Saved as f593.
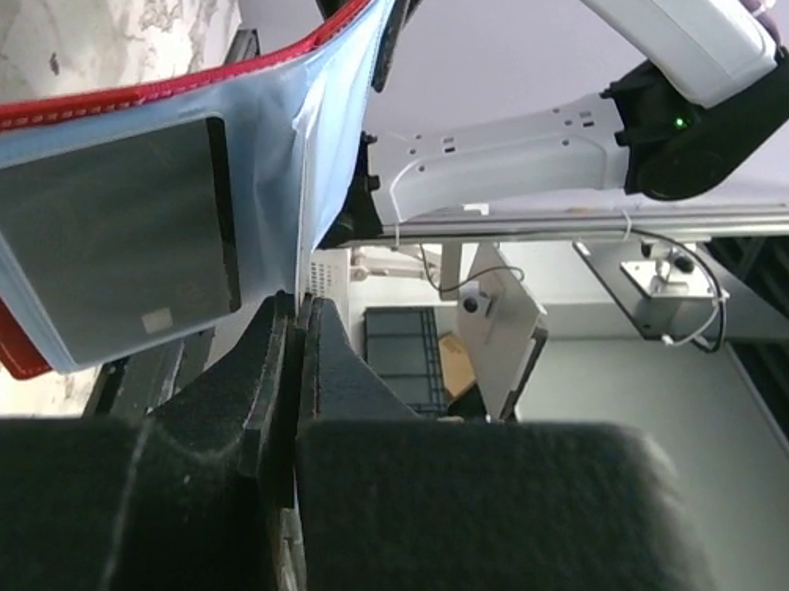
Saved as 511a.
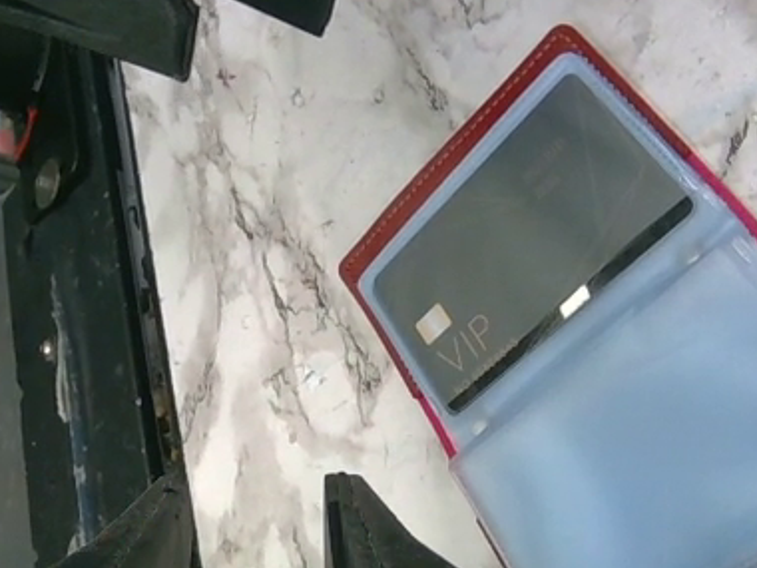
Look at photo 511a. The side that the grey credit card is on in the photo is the right.
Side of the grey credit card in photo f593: left.
